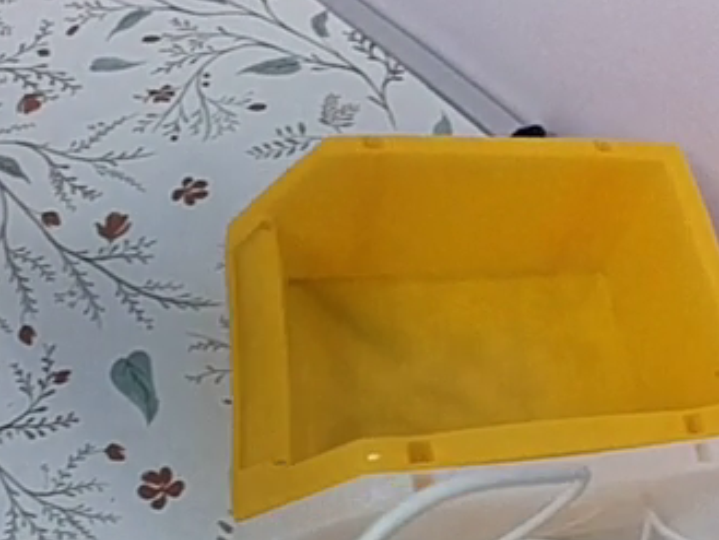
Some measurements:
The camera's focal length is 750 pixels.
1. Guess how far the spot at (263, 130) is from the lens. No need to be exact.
Approximately 37cm
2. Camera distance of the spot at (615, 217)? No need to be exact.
Approximately 30cm
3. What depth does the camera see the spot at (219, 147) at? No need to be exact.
Approximately 36cm
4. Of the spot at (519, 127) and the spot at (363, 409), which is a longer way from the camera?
The spot at (519, 127)
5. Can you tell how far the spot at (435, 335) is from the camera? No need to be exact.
Approximately 31cm
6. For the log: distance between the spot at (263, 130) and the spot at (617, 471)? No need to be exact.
Approximately 24cm
